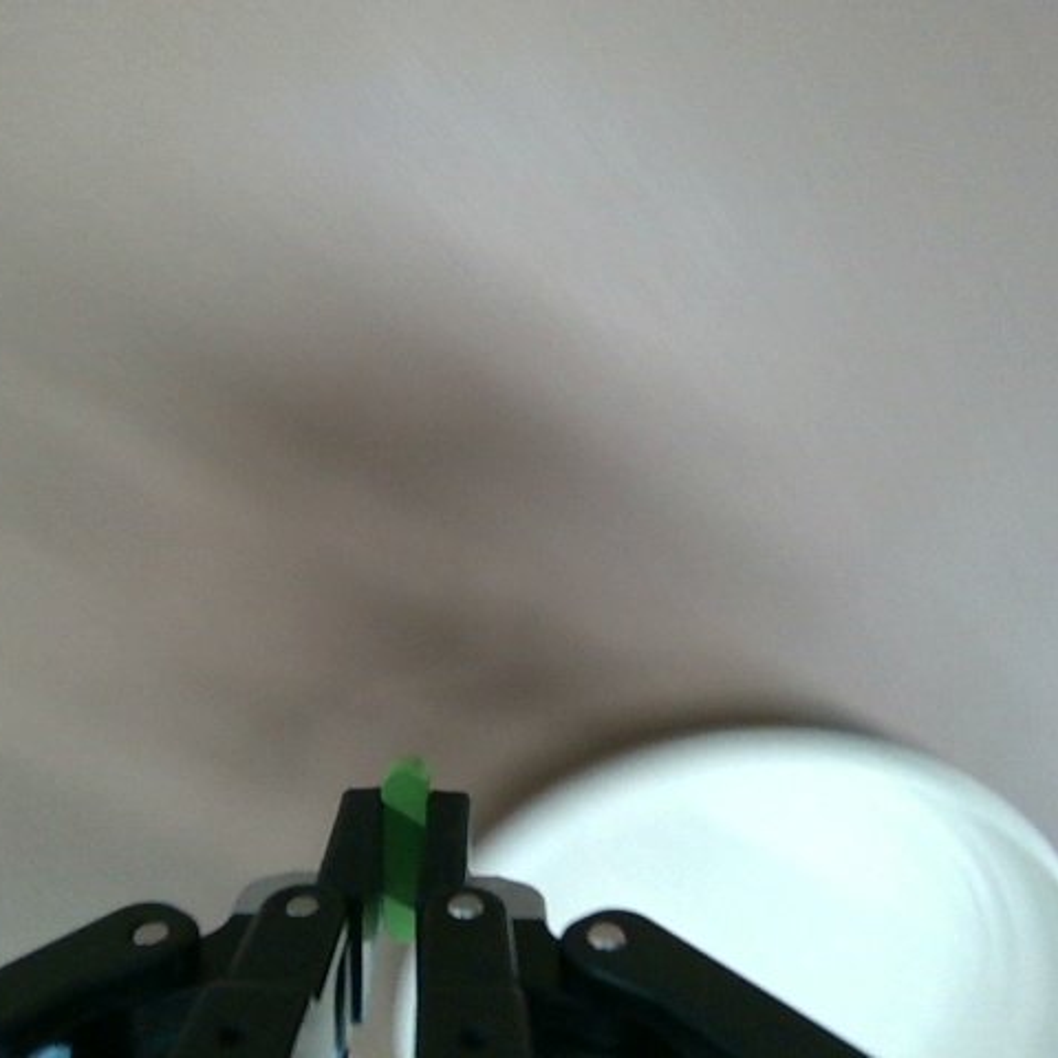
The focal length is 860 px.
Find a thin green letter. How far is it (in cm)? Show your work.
Location: (406, 818)
Edges: (402, 942), (406, 759)
Apparent span = sqrt((406 - 402)**2 + (942 - 759)**2) = 183 px
Real span ~ 3.1 cm
Depth = focal length * real span / apparent span = 860 * 3.1 / 183 = 14.6 cm
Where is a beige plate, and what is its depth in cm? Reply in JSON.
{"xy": [812, 880], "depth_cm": 25.0}
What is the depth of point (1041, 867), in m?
0.231
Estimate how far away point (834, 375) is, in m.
0.216
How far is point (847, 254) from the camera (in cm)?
20.8
